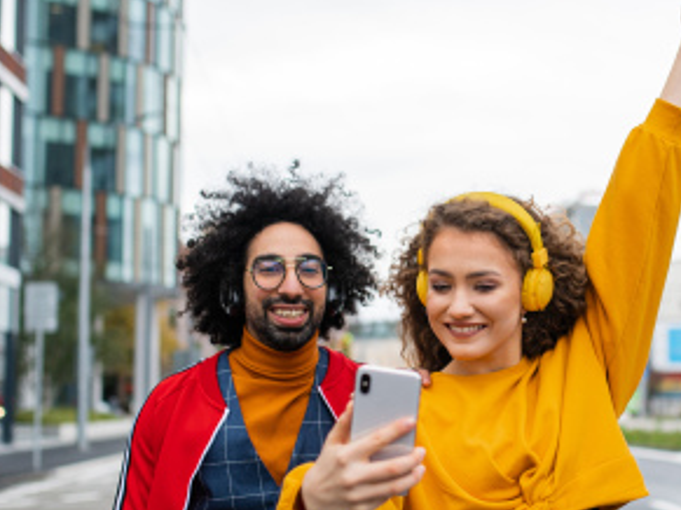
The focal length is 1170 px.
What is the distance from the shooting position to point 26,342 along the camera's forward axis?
45.2m

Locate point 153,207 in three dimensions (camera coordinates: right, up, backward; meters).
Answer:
(-8.83, 2.26, -57.21)

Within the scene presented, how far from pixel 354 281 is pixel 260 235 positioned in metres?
0.36

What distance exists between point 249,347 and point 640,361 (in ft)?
3.22

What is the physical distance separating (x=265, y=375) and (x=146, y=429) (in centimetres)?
30

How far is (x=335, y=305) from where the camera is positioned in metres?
3.26

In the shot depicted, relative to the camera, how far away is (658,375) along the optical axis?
75795mm

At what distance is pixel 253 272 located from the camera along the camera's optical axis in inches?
114

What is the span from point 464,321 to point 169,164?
2290 inches

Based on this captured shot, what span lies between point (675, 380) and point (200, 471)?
7723 centimetres

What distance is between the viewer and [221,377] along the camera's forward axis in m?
2.81

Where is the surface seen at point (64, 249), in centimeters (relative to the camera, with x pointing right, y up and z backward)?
(-1034, 20, -4564)

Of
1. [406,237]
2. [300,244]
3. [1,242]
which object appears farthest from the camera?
[1,242]

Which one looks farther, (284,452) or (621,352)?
(284,452)

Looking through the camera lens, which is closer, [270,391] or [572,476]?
[572,476]

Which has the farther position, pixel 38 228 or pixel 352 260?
pixel 38 228

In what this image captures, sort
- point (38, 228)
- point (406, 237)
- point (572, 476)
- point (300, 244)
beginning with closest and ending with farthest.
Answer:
point (572, 476), point (406, 237), point (300, 244), point (38, 228)

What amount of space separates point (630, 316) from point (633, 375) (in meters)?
0.12

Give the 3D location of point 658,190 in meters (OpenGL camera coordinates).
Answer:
(0.61, 0.13, -2.23)

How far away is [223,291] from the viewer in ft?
10.3

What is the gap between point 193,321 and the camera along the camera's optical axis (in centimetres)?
339

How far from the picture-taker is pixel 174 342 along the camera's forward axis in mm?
71003

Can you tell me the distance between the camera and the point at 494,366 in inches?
88.4
